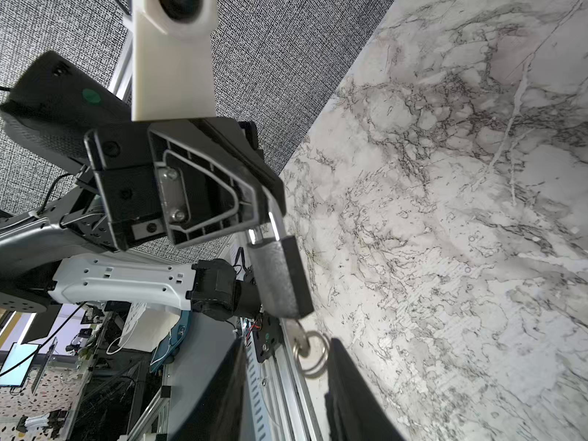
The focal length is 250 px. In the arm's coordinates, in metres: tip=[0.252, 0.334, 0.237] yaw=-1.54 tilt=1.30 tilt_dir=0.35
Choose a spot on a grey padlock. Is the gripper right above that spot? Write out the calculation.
Grey padlock: at (281, 278)
Spot straight below the gripper: (486, 390)
Offset right in the picture ~ 0.014 m, after correcting for the viewing angle (in raw pixels, the point is left of the landing spot)
Offset up in the picture ~ 0.019 m
Picture right, in the arm's axes = (cos(yaw), sin(yaw)) = (cos(-1.54), sin(-1.54)) = (0.031, -1.000)
Picture up, in the arm's axes = (-sin(yaw), cos(yaw)) = (1.000, 0.031)
Move = offset right * picture right + offset up * picture up = 0.014 * (0.031, -1.000) + 0.019 * (1.000, 0.031) = (0.019, -0.013) m
Goal = tip + move = (0.252, 0.334) + (0.019, -0.013) = (0.271, 0.321) m
Length of the move = sqrt(0.019**2 + (-0.013)**2) = 0.023 m
Lined up (within 0.02 m)? 0.023 >= 0.02, so no
